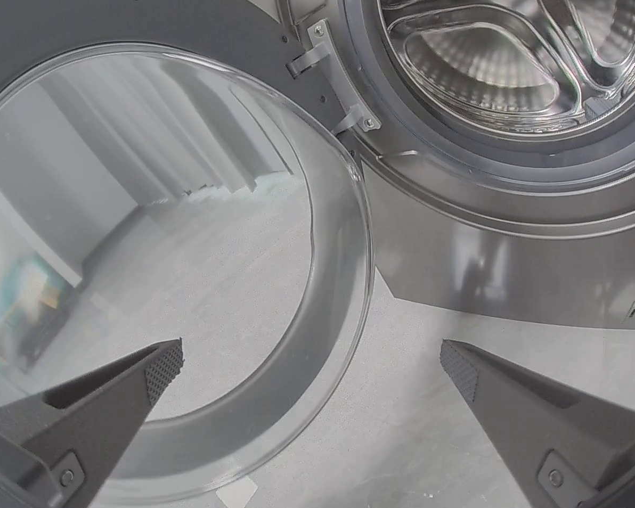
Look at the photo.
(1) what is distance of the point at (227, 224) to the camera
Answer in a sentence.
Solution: The z-distance from the camera to the point at (227, 224) is 137.4 cm.
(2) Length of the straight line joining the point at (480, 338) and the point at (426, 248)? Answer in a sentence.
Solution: The actual distance between the point at (480, 338) and the point at (426, 248) is close to 21.6 cm.
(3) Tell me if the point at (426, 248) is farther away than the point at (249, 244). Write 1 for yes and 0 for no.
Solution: 0
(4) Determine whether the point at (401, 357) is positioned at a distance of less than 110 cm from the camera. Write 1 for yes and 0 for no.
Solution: 1
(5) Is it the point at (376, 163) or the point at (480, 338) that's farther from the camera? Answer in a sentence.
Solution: Looking at the point at (376, 163) and the point at (480, 338), the one further back is the point at (480, 338).
